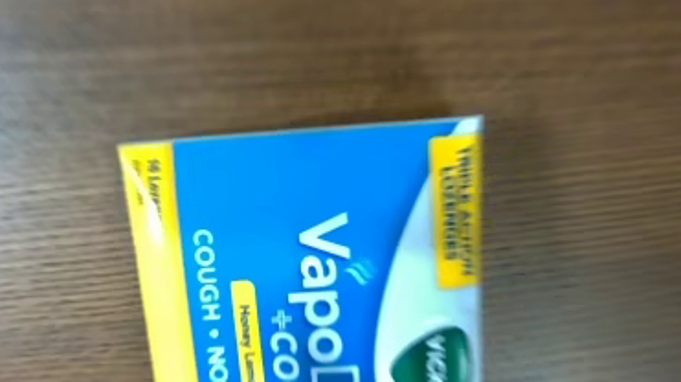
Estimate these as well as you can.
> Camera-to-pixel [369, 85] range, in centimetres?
16.1 centimeters
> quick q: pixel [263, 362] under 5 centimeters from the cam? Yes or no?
no
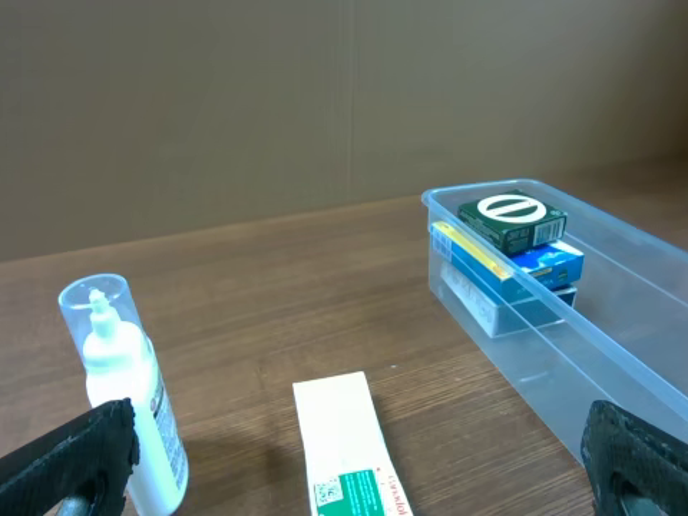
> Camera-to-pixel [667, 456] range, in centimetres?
6.8 centimeters
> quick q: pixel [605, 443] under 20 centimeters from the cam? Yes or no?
yes
